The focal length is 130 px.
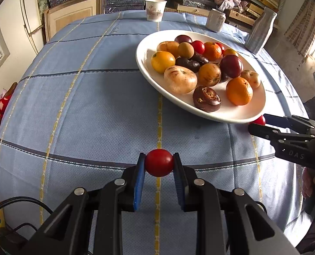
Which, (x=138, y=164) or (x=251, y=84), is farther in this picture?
(x=251, y=84)

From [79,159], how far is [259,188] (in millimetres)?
256

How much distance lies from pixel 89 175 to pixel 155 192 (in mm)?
80

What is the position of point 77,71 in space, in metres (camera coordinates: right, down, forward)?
(-0.157, -0.107, 0.208)

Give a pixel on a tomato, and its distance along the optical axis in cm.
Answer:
(158, 162), 10.7 cm

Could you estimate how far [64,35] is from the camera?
11.21 inches

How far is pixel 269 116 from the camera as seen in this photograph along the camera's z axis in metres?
0.173

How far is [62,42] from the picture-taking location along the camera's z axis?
26.2cm

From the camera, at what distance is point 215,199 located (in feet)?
0.202

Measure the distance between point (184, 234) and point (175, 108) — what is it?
168mm

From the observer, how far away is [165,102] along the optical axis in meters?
0.191

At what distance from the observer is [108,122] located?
0.553 feet

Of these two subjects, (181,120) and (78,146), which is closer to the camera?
(78,146)

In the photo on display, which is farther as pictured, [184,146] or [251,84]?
[251,84]

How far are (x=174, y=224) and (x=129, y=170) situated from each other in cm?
9.0

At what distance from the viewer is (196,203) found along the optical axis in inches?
2.59

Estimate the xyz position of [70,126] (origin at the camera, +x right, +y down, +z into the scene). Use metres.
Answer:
(-0.123, -0.002, 0.160)

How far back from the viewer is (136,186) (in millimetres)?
78
